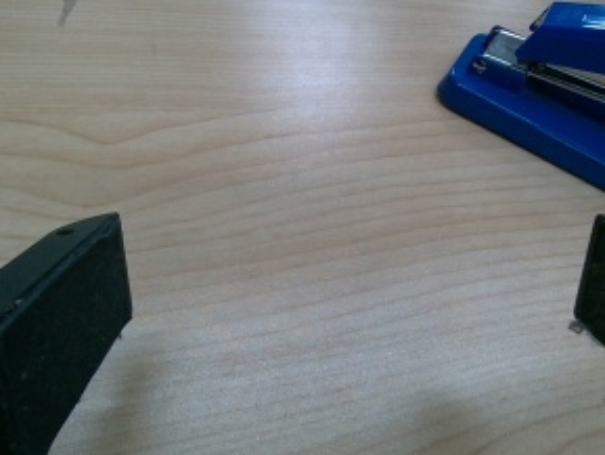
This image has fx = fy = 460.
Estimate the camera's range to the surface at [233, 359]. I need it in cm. Somewhere near 11 cm.
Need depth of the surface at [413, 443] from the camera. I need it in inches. The depth is 4 in.
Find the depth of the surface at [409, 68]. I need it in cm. 19 cm or so.
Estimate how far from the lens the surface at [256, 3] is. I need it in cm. About 20 cm.
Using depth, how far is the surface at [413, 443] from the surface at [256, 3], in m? Around 0.19 m.
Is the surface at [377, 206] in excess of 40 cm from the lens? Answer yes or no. No
